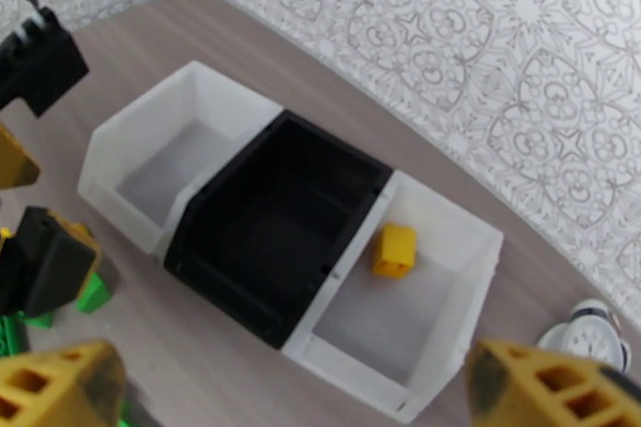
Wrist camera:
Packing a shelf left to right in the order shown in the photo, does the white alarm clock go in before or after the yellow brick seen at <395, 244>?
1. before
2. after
2. after
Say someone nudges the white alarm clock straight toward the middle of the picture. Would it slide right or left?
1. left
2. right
1. left
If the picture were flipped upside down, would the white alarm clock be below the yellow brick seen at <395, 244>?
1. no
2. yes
1. no
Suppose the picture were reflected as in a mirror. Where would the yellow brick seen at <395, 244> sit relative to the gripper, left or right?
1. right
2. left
2. left
